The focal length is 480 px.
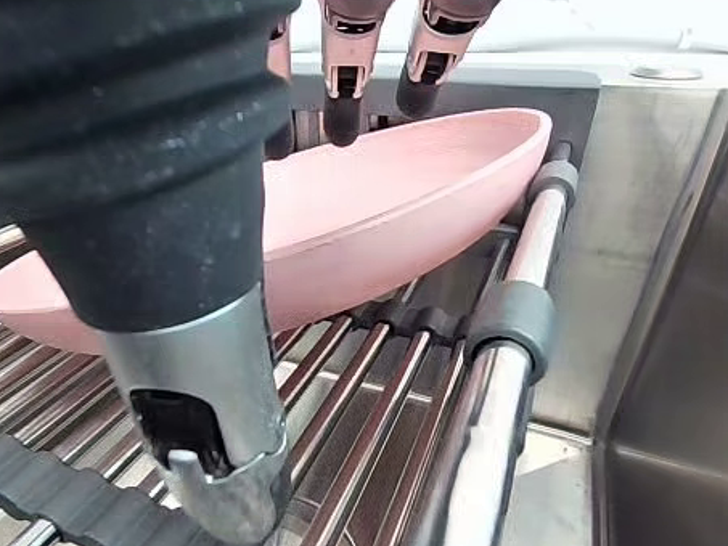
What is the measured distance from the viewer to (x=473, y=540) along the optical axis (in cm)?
6.1

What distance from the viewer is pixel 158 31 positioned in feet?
0.14

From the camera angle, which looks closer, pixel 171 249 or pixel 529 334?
pixel 171 249

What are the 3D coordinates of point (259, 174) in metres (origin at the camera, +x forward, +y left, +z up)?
(0.059, 0.013, 0.012)

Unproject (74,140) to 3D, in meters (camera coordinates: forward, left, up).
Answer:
(0.044, 0.027, 0.013)

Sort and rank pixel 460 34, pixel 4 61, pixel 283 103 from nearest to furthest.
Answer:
pixel 4 61 → pixel 283 103 → pixel 460 34

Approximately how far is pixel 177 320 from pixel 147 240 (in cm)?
1.1

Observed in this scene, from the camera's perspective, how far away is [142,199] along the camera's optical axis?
0.05 m

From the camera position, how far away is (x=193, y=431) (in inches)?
2.38

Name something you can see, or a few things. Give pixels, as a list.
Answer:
- pink shallow dish (360, 214)

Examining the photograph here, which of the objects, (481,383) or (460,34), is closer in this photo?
(481,383)

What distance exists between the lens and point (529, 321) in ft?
0.32

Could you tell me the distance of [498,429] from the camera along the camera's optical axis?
78 mm

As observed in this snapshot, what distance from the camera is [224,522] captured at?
72mm

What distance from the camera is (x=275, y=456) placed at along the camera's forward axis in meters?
0.07

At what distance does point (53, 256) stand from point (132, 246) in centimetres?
1.1
